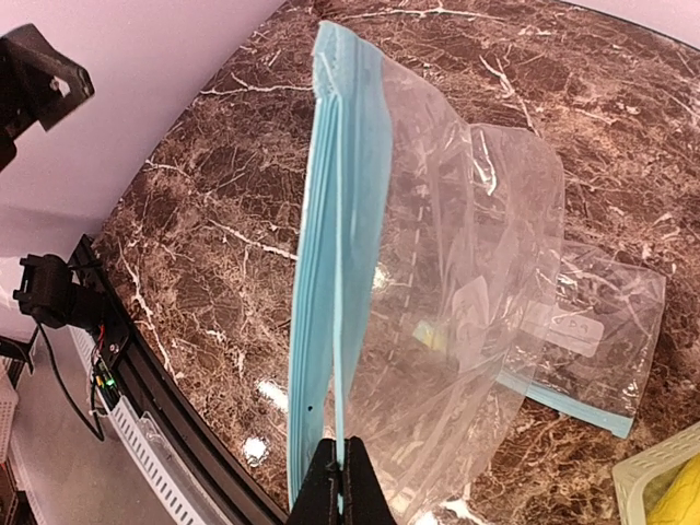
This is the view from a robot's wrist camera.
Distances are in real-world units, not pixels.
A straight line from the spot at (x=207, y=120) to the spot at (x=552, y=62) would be fifty-one centimetres long.
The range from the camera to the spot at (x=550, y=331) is twenty-seven centimetres.
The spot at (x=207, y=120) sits fifty-six centimetres from the camera.
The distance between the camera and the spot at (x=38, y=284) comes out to thirty-seven centimetres.
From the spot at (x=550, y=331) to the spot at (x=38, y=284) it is fifty-six centimetres.
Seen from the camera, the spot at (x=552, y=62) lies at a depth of thirty-five centimetres.
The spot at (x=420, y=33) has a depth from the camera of forty-four centimetres.
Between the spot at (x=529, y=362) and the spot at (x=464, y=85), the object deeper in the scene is the spot at (x=464, y=85).
